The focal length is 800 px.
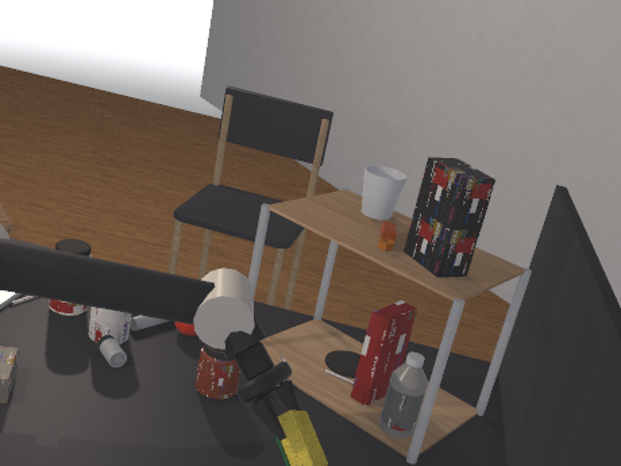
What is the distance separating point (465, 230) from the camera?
4.180ft

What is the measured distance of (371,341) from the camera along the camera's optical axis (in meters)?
1.416

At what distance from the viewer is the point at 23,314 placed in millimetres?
1529

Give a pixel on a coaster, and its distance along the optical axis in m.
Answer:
[343,362], 1.576 m

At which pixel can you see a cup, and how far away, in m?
[381,191], 1.470 m

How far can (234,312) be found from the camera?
1155mm

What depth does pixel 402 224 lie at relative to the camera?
1.499 m

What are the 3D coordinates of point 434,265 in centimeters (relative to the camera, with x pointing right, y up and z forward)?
(20.2, -5.3, 129.7)

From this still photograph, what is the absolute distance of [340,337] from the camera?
66.22 inches

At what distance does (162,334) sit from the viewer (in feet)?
5.117

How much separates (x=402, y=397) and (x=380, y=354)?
94mm

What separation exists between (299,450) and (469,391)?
1.818ft

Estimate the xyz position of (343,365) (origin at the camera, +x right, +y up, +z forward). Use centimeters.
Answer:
(6.6, -26.2, 156.6)

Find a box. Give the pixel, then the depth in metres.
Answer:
[448, 216], 1.264 metres

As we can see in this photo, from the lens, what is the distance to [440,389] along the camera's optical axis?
1.560 m
